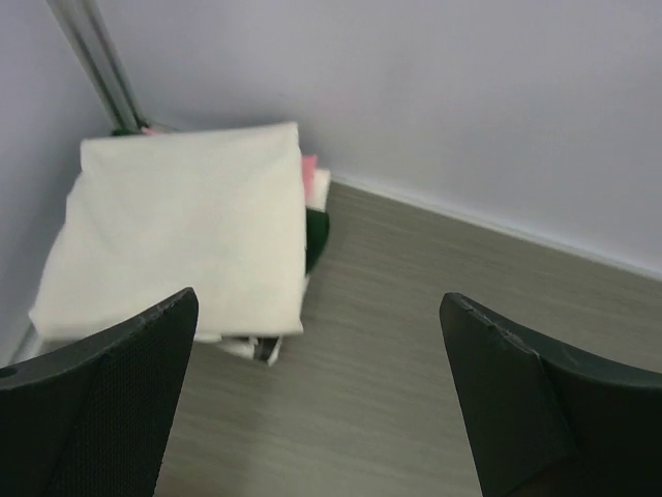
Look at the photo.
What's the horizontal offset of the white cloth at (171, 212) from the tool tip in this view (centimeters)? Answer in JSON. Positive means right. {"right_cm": -15.7}
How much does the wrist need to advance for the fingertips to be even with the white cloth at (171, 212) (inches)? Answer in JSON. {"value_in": 8.2}
